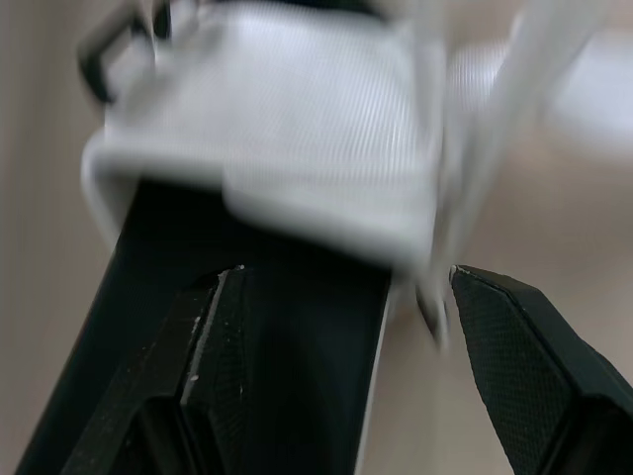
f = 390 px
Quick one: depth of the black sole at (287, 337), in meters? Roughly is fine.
0.10 m
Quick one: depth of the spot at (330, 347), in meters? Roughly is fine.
0.10 m
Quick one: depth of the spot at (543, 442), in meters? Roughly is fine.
0.06 m
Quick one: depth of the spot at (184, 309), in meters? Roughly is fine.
0.07 m
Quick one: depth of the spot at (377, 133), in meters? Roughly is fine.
0.11 m
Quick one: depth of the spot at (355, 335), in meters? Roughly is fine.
0.10 m
